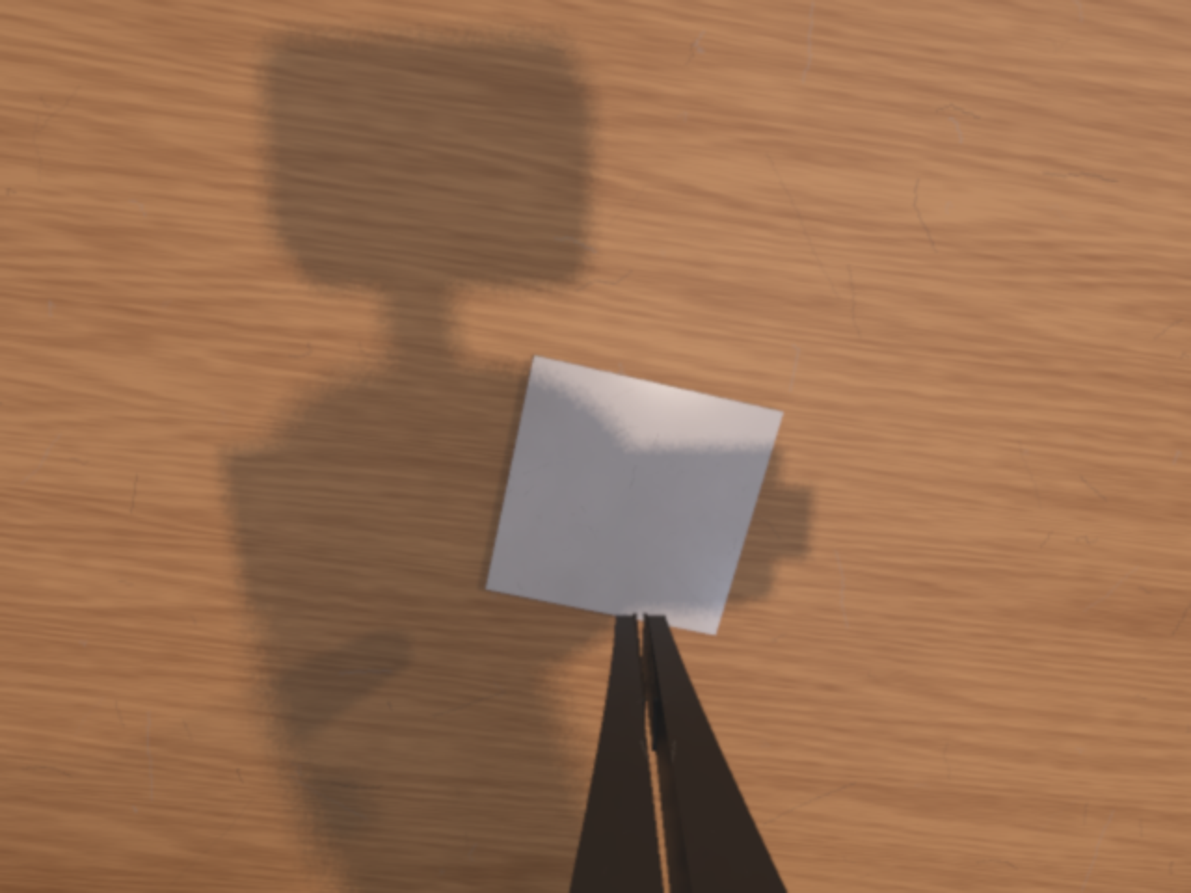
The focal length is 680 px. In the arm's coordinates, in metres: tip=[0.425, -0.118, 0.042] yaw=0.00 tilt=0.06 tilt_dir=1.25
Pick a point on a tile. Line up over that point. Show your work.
Tile: at (629, 495)
Spot straight below the gripper: (622, 528)
Gap right in the picture ≈ 0.001 m
Gap up in the picture ≈ 0.008 m
Picture right, in the arm's axes = (cos(yaw), sin(yaw)) = (cos(0.00), sin(0.00)) = (1.000, 0.000)
Picture up, in the arm's axes = (-sin(yaw), cos(yaw)) = (0.000, 1.000)
Move = gap right × picture right + gap up × picture up = 0.001 × (1.000, 0.000) + 0.008 × (0.000, 1.000) = (0.001, 0.008) m
New position = tip + move = (0.425, -0.118) + (0.001, 0.008) = (0.426, -0.110) m
Length of the move = √(0.001² + 0.008²) = 0.008 m
Lined up to begin with (within 0.02 m)? 0.008 < 0.02, so yes
